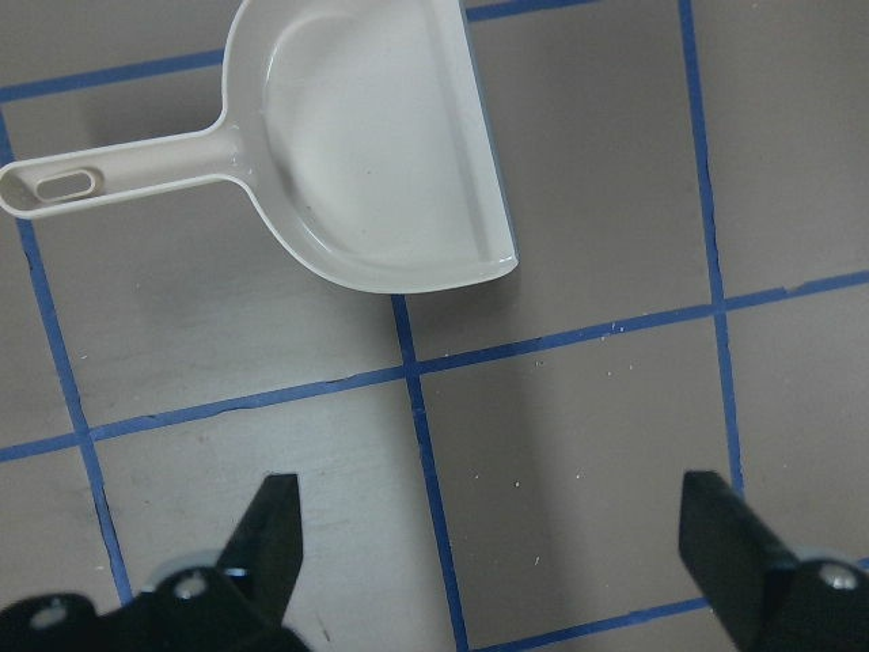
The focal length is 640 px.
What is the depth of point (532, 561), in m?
0.497
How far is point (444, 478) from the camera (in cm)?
48.1
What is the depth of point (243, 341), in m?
0.453
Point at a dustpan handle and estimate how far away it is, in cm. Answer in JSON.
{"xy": [59, 184], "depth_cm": 34.5}
